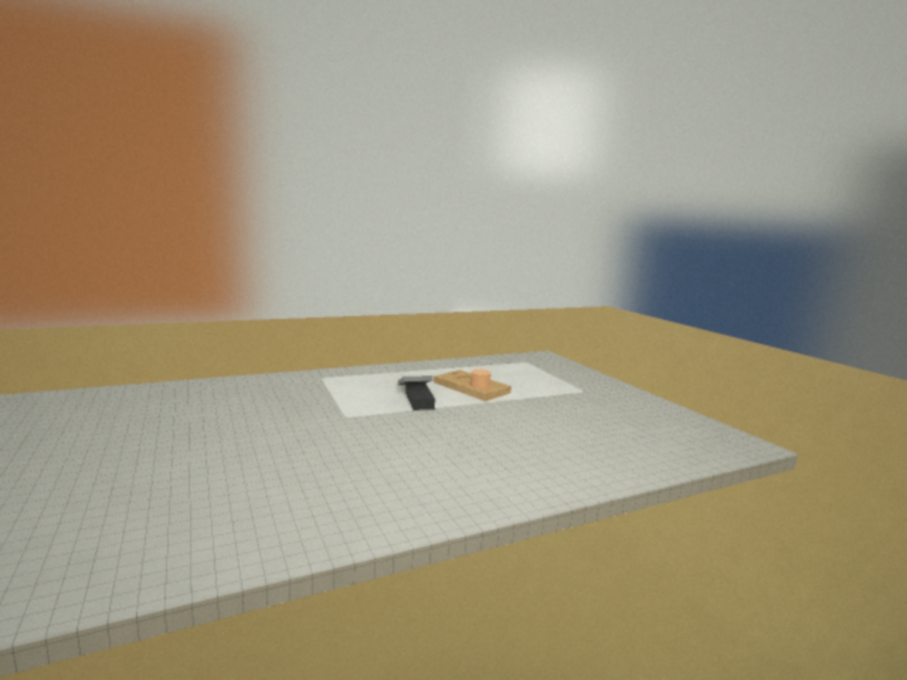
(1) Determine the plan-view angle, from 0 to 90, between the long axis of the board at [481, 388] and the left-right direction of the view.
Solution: 45 degrees
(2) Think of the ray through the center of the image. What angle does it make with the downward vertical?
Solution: 77 degrees
